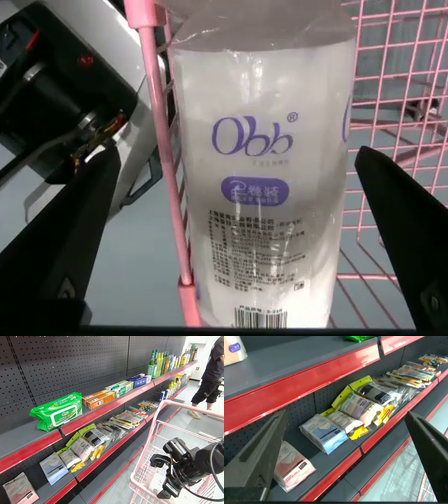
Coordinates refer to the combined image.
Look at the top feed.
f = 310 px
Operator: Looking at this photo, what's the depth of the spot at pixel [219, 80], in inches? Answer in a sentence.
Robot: The distance from the camera to the spot at pixel [219, 80] is 3.8 in.
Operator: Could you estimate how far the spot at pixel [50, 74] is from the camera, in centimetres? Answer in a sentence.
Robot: In this image, the depth of the spot at pixel [50, 74] is roughly 61.9 cm.
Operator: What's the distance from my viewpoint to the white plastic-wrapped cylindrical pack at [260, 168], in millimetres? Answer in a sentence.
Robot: Looking through the camera, the white plastic-wrapped cylindrical pack at [260, 168] is about 106 mm away.
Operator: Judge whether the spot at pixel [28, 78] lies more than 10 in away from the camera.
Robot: yes
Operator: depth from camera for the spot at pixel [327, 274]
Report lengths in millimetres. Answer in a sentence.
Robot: The spot at pixel [327, 274] has a depth from the camera of 142 mm.
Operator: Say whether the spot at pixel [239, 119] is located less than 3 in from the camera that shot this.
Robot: no
